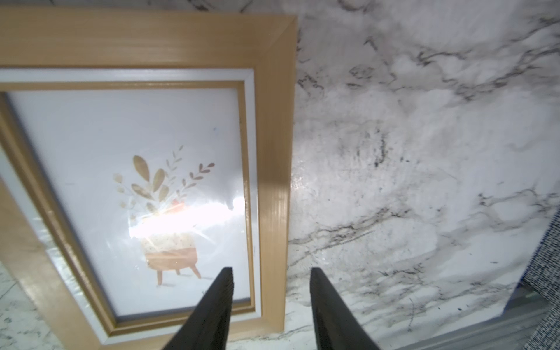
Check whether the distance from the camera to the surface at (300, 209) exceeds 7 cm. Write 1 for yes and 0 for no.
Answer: 1
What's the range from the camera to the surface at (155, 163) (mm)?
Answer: 106 mm
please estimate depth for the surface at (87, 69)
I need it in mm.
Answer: 83 mm
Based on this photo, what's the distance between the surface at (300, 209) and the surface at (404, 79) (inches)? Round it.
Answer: 4 in
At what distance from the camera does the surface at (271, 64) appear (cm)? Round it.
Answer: 9 cm
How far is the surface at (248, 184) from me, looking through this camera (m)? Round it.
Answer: 0.12 m
